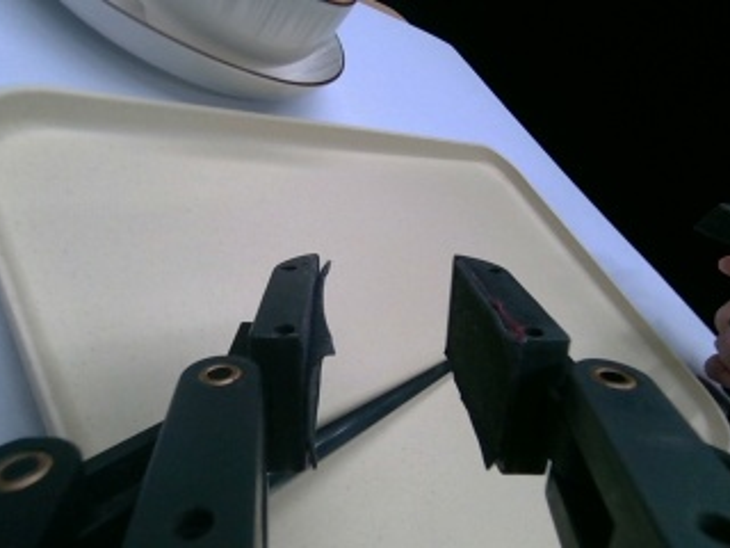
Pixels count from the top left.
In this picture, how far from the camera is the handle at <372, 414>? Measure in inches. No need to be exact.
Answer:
7 in
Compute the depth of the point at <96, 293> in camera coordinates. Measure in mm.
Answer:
145 mm
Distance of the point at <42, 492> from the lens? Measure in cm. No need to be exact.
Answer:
5 cm
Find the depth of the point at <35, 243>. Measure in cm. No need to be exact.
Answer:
14 cm
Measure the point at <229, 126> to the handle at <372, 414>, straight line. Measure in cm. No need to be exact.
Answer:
14 cm
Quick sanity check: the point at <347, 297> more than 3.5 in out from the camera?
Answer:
yes
